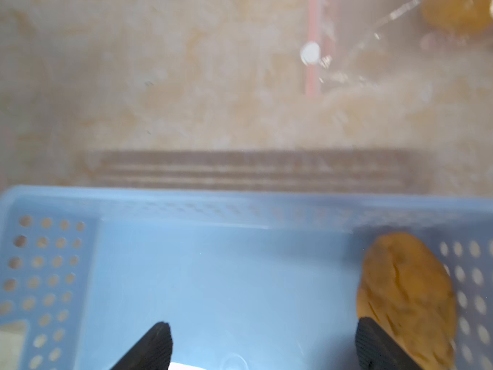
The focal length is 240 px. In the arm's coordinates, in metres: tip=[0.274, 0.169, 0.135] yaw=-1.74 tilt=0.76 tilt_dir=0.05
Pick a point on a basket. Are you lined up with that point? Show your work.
Basket: pixel (242, 266)
Spot straight below the gripper: (292, 300)
Offset right in the image ≈ -0.044 m
Offset up in the image ≈ 0.026 m
Image right, in the arm's axes = (cos(yaw), sin(yaw)) = (cos(-1.74), sin(-1.74)) = (-0.168, -0.986)
Image up, in the arm's axes = (-sin(yaw), cos(yaw)) = (0.986, -0.168)
Move = offset right · image right + offset up · image up = -0.044 · (-0.168, -0.986) + 0.026 · (0.986, -0.168) = (0.033, 0.039) m
New position = tip + move = (0.274, 0.169) + (0.033, 0.039) = (0.307, 0.208) m
Distance to move = √(0.033² + 0.039²) = 0.051 m
Lined up (within 0.02 m)? 0.051 ≥ 0.02, so no
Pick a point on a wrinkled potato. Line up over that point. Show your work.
Wrinkled potato: pixel (405, 297)
Spot straight below the gripper: (292, 300)
Offset right in the image ≈ 0.075 m
Offset up in the image ≈ 0.009 m
Image right, in the arm's axes = (cos(yaw), sin(yaw)) = (cos(-1.74), sin(-1.74)) = (-0.168, -0.986)
Image up, in the arm's axes = (-sin(yaw), cos(yaw)) = (0.986, -0.168)
Move = offset right · image right + offset up · image up = 0.075 · (-0.168, -0.986) + 0.009 · (0.986, -0.168) = (-0.004, -0.075) m
New position = tip + move = (0.274, 0.169) + (-0.004, -0.075) = (0.270, 0.094) m
Distance to move = √((-0.004)² + (-0.075)²) = 0.075 m
Lined up before the move (within 0.02 m)? 0.075 ≥ 0.02, so no
